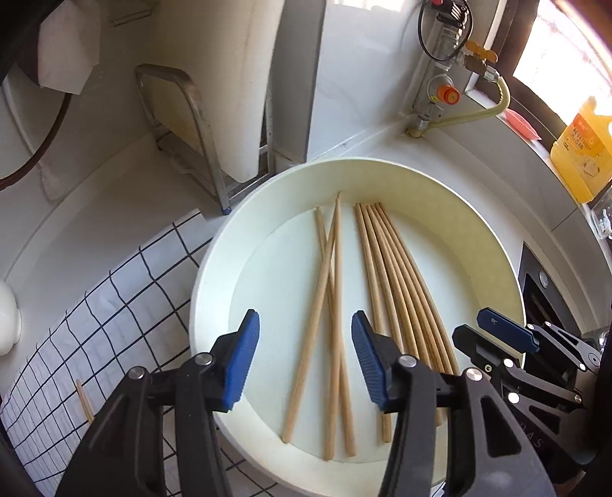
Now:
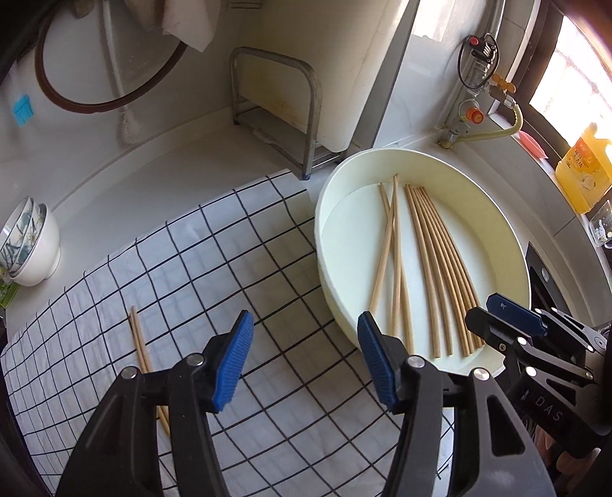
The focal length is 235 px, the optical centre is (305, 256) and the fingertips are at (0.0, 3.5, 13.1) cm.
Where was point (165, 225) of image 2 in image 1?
[84, 297]
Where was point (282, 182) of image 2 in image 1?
[188, 230]
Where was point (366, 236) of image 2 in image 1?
[293, 289]
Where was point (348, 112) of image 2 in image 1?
[242, 126]
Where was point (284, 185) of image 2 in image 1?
[190, 234]
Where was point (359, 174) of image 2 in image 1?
[282, 203]
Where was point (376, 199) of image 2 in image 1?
[310, 232]
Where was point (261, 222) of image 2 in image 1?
[171, 285]
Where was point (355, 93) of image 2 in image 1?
[244, 96]
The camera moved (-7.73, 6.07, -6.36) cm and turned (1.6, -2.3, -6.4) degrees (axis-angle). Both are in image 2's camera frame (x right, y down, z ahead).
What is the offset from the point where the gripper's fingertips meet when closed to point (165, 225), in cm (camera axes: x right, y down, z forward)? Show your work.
Same point in image 1: (84, 297)
Lens distortion: too large to triangulate
Depth by eye ≈ 24.3 cm
Right of the camera ≈ -16.8 cm
Down from the camera ≈ -3.7 cm
From the fingertips = (right, down, depth) - fingertips = (-16.8, -3.7, 24.3) - (0.0, 3.5, 13.1) = (-16.8, -7.2, 11.2) cm
Would the fingertips close on that exact spot? no
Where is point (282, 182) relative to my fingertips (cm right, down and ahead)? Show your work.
Same point in image 1: (188, 230)
Lens distortion: too large to triangulate
Depth by eye ≈ 28.8 cm
Right of the camera ≈ -2.9 cm
Down from the camera ≈ -9.4 cm
From the fingertips = (right, down, depth) - fingertips = (-2.9, -9.4, 28.8) - (0.0, 3.5, 13.1) = (-2.9, -12.9, 15.7) cm
Would the fingertips close on that exact spot? no
